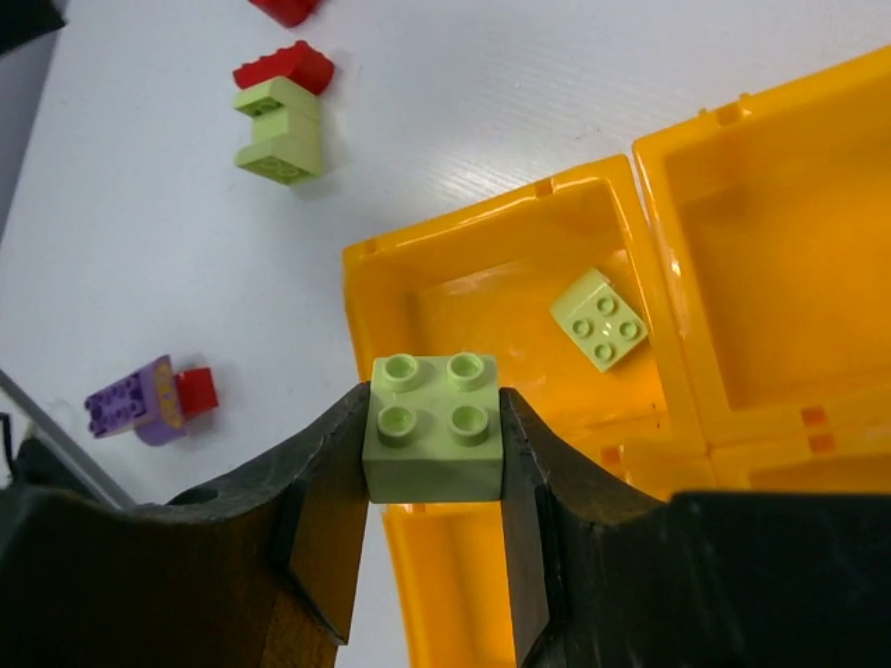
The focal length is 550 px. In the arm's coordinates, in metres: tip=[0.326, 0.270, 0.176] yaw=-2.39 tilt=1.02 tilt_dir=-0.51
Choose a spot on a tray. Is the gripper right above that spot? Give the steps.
Tray: at (759, 237)
Where the gripper would land: (436, 398)
Error right in the image ≈ 0.085 m
Error up in the image ≈ 0.069 m
Image right, in the arm's axes = (cos(yaw), sin(yaw)) = (cos(-2.39), sin(-2.39)) = (-0.731, -0.683)
Image up, in the arm's axes = (-sin(yaw), cos(yaw)) = (0.683, -0.731)
Move = error right * image right + error up * image up = 0.085 * (-0.731, -0.683) + 0.069 * (0.683, -0.731) = (-0.015, -0.108) m
New position = tip + move = (0.326, 0.270) + (-0.015, -0.108) = (0.311, 0.162) m
Distance to move = sqrt((-0.015)^2 + (-0.108)^2) = 0.109 m
Lined up (within 0.02 m)? 0.109 >= 0.02, so no
